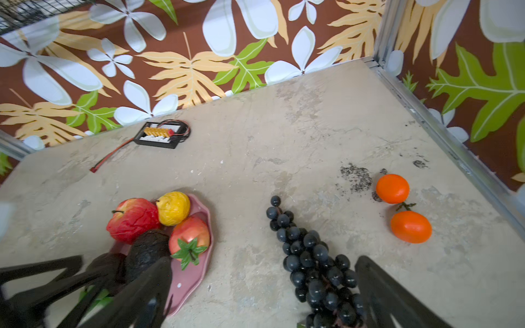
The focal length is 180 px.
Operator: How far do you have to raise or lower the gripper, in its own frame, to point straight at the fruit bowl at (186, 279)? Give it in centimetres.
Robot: down 19.0 centimetres
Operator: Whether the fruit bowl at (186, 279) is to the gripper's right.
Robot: no
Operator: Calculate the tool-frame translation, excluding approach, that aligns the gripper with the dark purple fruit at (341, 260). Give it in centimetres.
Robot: right 9.8 centimetres, down 11.3 centimetres
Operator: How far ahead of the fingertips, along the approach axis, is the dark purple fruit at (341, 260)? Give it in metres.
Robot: 0.092 metres
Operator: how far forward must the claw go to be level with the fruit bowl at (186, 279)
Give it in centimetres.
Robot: 11.7 centimetres
